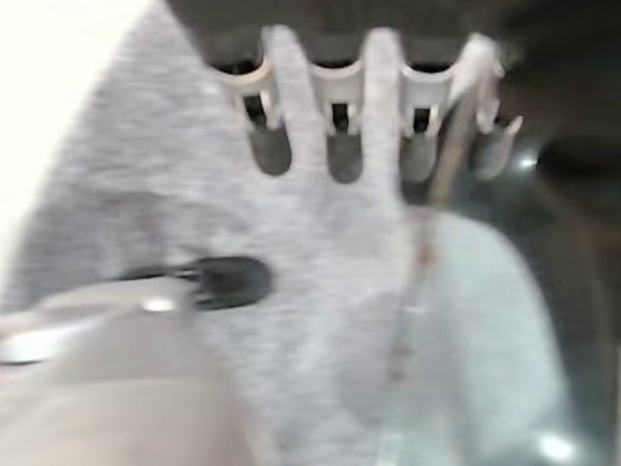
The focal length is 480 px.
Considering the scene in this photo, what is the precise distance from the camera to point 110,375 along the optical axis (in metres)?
0.212

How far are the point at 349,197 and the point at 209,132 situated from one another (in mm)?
210

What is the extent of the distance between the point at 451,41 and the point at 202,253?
24.28 inches

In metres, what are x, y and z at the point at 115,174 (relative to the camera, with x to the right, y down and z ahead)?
(-0.246, -0.071, 0.678)

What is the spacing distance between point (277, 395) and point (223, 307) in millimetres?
151

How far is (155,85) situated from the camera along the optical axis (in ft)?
2.294

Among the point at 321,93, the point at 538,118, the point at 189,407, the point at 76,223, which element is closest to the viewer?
the point at 538,118

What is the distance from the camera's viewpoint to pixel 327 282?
71.0 centimetres

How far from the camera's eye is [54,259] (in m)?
0.656

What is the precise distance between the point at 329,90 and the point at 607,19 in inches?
4.68

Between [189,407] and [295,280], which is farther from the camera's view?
[295,280]

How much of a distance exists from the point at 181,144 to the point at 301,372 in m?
0.354

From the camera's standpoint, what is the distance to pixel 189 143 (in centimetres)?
69.9

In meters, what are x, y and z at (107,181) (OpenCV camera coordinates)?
(-0.255, -0.061, 0.676)

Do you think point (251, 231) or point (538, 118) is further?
point (251, 231)

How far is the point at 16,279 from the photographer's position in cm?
64.9

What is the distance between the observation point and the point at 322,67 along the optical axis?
146 millimetres

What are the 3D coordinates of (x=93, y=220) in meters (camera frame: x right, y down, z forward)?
(-0.271, -0.011, 0.667)

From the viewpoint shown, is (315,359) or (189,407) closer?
(189,407)

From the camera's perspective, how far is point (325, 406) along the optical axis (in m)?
0.692

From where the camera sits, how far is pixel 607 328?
5.8 centimetres

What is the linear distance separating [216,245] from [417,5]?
635 millimetres

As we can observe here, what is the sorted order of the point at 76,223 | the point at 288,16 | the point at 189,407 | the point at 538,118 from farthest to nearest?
the point at 76,223 → the point at 189,407 → the point at 288,16 → the point at 538,118
